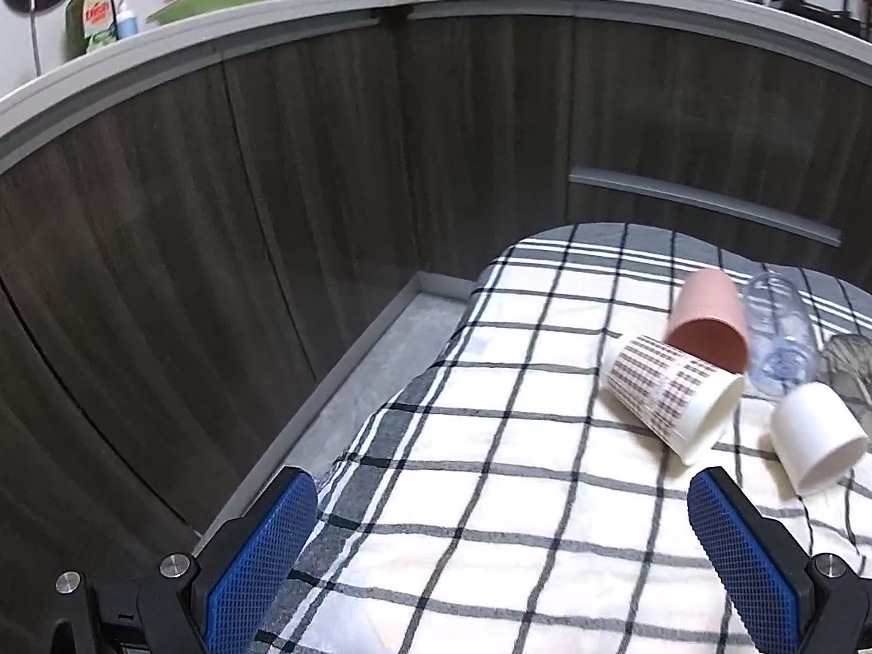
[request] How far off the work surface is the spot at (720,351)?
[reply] 35 mm
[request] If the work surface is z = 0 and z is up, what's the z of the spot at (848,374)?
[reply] 33 mm
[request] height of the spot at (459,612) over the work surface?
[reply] 0 mm
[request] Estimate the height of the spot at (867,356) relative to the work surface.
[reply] 48 mm
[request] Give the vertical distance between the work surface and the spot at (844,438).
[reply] 62 mm
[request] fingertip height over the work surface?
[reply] 154 mm
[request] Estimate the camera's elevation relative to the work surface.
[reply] 267 mm
